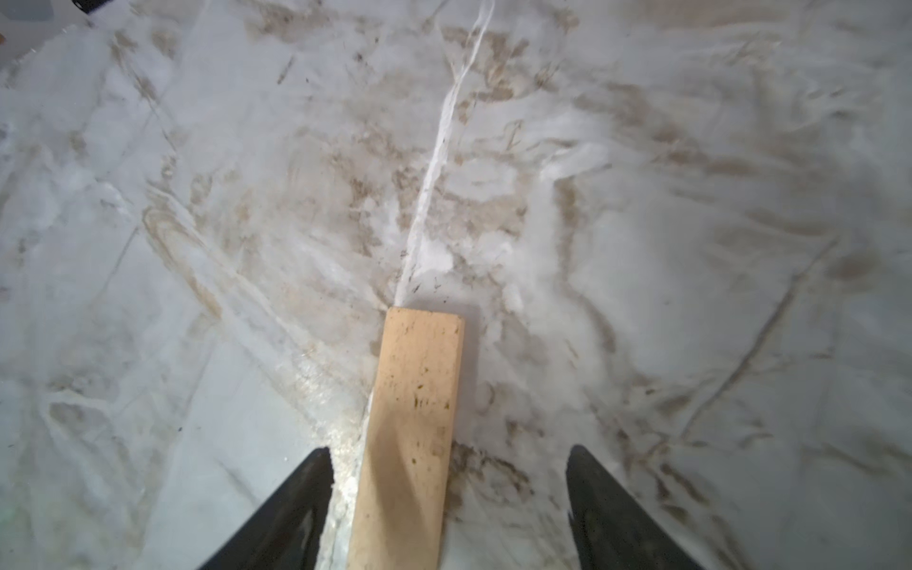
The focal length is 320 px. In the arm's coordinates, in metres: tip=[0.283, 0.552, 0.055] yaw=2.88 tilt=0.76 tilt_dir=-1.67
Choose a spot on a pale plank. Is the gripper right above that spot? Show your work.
Pale plank: pixel (414, 419)
Where the gripper would land: (462, 447)
Offset right in the picture ≈ -0.016 m
Offset up in the picture ≈ 0.010 m
Picture right, in the arm's axes = (cos(yaw), sin(yaw)) = (cos(2.88), sin(2.88)) = (-0.966, 0.259)
Picture up, in the arm's axes = (-sin(yaw), cos(yaw)) = (-0.259, -0.966)
Move = offset right × picture right + offset up × picture up = -0.016 × (-0.966, 0.259) + 0.010 × (-0.259, -0.966) = (0.013, -0.014) m
New position = tip + move = (0.283, 0.552) + (0.013, -0.014) = (0.296, 0.538) m
Distance to move = √(0.013² + (-0.014)²) = 0.019 m
Lined up (within 0.02 m)? 0.019 < 0.02, so yes
